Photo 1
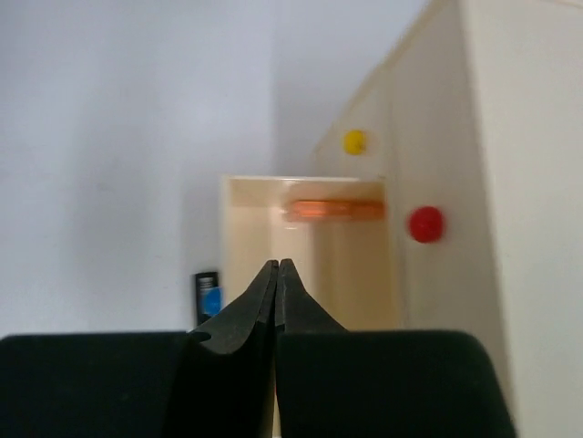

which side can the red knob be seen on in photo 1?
right

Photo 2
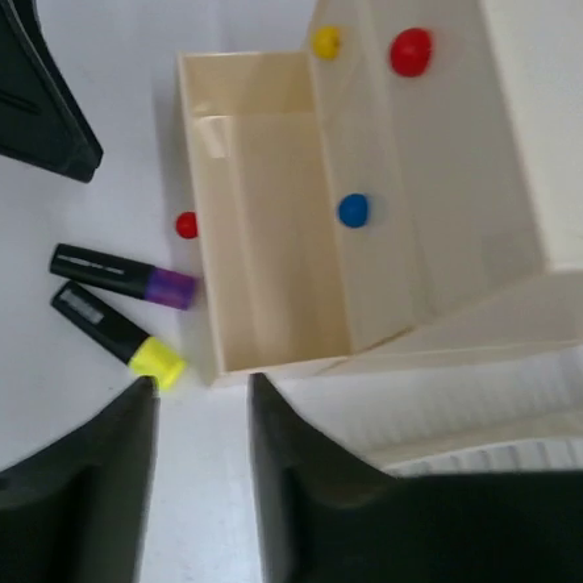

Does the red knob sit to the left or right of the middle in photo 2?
right

